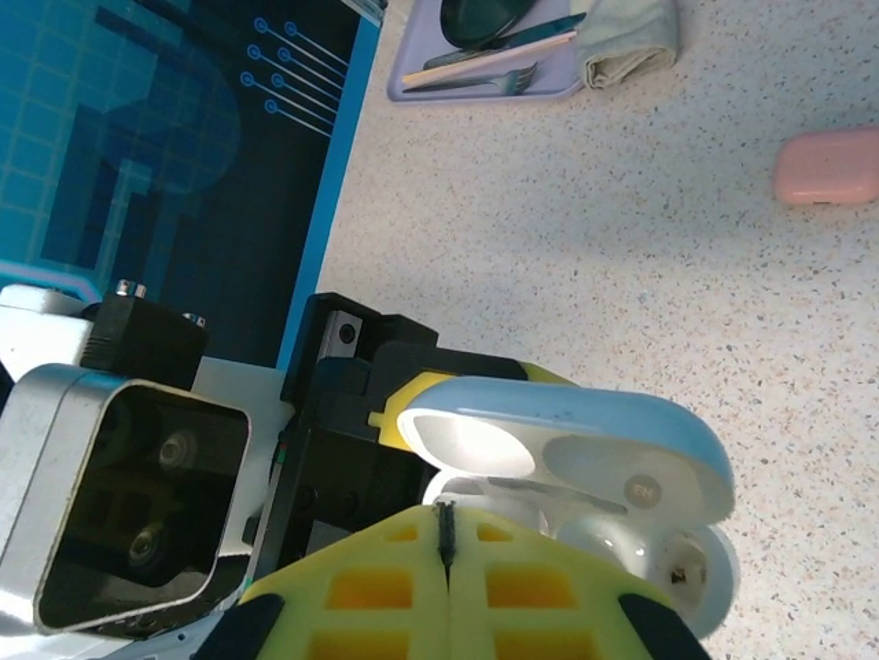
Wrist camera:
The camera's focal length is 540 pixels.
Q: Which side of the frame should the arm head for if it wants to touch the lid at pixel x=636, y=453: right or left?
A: right
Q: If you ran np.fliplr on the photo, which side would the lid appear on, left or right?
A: left
